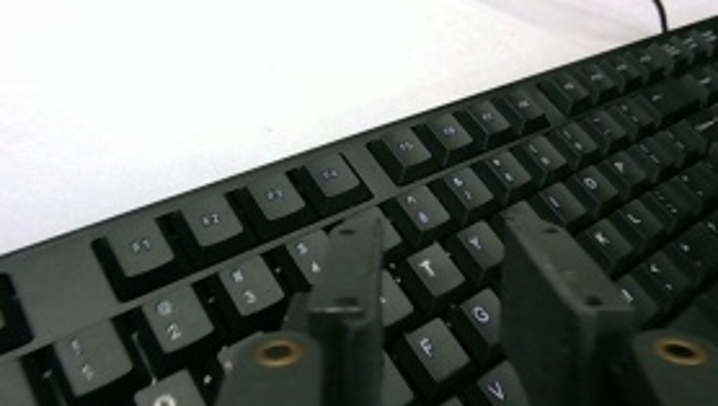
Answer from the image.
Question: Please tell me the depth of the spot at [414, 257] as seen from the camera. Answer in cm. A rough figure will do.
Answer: 16 centimetres

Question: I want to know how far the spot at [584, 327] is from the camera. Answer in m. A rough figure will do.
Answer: 0.07 metres

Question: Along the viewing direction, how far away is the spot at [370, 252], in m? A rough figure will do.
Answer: 0.09 metres

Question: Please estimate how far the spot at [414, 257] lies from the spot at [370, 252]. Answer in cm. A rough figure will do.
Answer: 7 centimetres

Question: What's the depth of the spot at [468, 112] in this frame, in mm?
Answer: 200 millimetres

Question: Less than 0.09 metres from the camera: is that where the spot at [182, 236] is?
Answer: no

